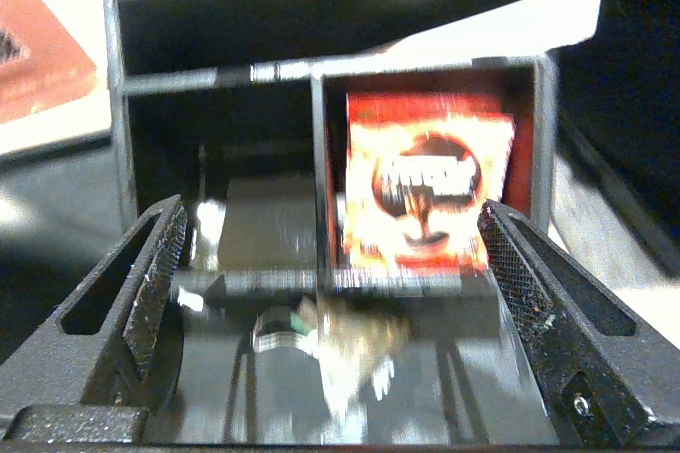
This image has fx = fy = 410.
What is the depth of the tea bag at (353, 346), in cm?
20.5
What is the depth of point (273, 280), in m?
0.160
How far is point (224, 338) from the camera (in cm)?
21.4
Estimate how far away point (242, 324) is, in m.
0.215
